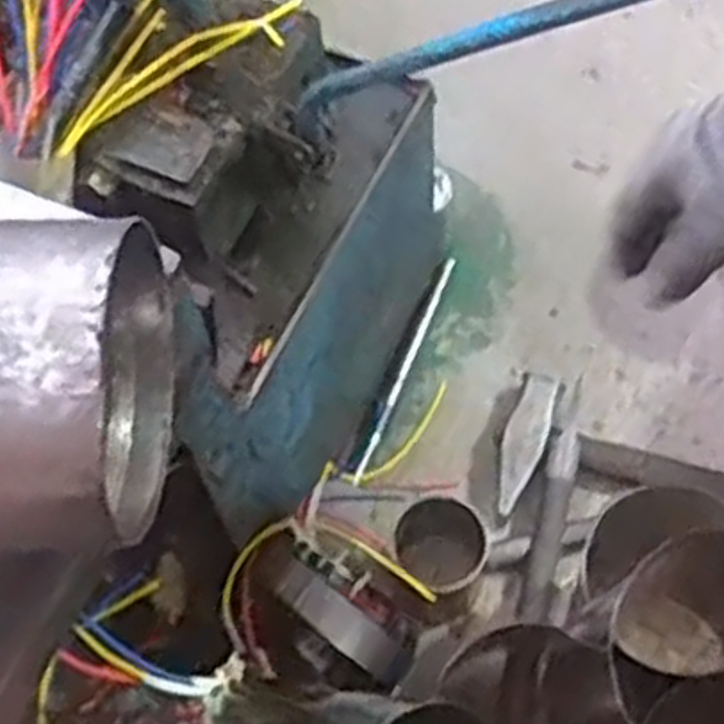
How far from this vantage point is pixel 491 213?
106.3 centimetres

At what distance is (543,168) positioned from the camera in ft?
3.583

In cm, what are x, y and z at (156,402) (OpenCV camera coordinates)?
(-8.5, 1.6, 50.4)

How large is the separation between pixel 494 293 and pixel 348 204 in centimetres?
28.5

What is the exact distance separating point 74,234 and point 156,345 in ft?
0.312

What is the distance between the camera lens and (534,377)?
962 mm

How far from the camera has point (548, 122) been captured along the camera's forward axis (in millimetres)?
1108

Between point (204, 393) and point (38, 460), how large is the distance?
237mm

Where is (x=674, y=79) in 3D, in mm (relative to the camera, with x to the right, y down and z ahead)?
(308, -277, 1117)

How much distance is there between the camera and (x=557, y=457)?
919mm

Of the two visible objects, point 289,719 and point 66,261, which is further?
point 289,719

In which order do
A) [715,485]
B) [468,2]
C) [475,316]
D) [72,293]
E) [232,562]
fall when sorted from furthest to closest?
[468,2], [475,316], [715,485], [232,562], [72,293]

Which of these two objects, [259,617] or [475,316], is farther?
[475,316]

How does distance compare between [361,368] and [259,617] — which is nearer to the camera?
[259,617]

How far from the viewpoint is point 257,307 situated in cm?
72.7

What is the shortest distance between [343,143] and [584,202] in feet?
1.253

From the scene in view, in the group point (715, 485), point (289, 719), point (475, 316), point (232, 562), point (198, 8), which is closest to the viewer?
point (198, 8)

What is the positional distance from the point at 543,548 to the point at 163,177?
0.422 meters

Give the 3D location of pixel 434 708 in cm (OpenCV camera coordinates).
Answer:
(3.9, 18.0, 64.1)

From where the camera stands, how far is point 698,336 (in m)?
0.998

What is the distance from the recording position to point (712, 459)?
3.095ft

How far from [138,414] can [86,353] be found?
0.106 m

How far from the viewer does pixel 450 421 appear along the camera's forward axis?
968mm
